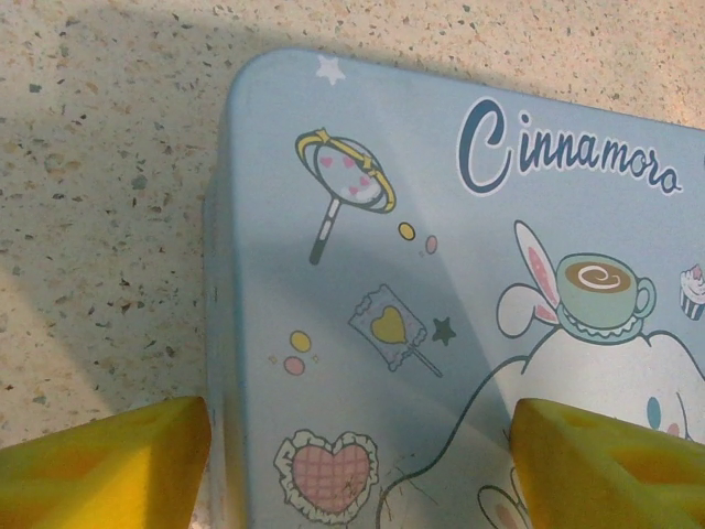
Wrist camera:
Operator: Is the tin at <441, 277> or the spot at <19, 377> the nearer one?
Robot: tin at <441, 277>
Operator: How far back from the lens is the spot at <556, 431> (inches)? A rough figure will do.
Robot: 3
Operator: Using depth, how far is the tin at <441, 277> from the spot at <19, 377> (inches)? A rough figure will do.
Robot: 5
Operator: Where along the depth axis is the spot at <498, 252>, counting from the camera (inches)? A rough figure will do.
Robot: 4
Operator: How far into the scene is the spot at <452, 272>, counting from the camera (inches)? A rough figure will do.
Robot: 3
Operator: Would you say the spot at <194, 456> sits under 6 in away from the camera? Answer yes or no.
Robot: Yes.
Operator: the spot at <250, 68> further than 1 in from cam
Answer yes or no.
Robot: Yes.
Operator: Estimate how far from the lens the spot at <476, 136> is. (Unit: inches) A rough figure will do.
Robot: 4
